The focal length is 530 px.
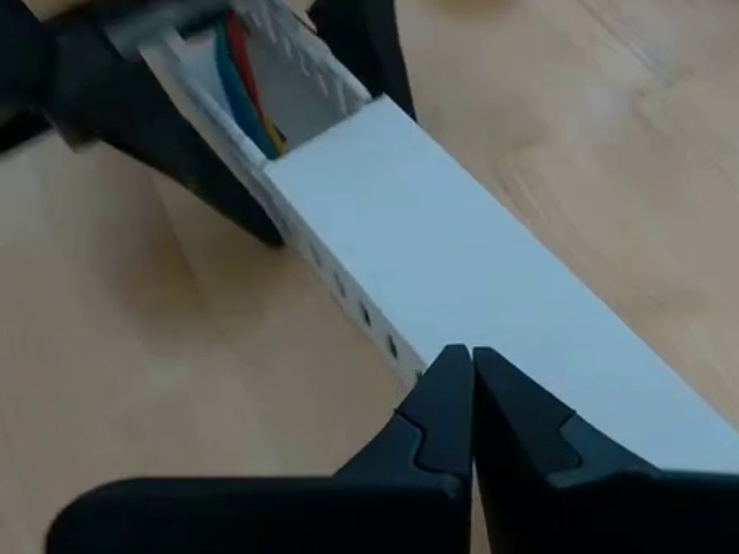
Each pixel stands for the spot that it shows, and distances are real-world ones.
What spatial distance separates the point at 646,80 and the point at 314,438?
0.229 meters

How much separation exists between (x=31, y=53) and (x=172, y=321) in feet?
0.313

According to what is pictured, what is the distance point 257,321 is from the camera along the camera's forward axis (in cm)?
20.0

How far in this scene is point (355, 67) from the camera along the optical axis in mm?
202

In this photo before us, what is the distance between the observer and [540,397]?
0.251ft

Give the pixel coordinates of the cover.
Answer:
(458, 247)

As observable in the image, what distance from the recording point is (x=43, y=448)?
18.2 centimetres

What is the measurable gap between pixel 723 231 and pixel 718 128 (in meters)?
0.060

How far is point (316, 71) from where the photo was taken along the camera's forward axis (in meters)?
0.191

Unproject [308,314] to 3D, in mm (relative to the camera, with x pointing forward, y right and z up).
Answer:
(201, -22, -14)

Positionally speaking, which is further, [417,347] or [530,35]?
[530,35]

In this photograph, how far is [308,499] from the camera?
0.115ft

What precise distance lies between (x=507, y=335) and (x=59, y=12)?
5.81 inches

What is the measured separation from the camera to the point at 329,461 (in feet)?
0.574

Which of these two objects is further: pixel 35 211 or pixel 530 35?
pixel 530 35

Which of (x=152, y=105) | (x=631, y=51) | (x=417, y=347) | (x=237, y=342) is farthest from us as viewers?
(x=631, y=51)

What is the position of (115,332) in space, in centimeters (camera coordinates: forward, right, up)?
(20.1, -9.2, -2.0)

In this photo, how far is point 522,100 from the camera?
248 millimetres
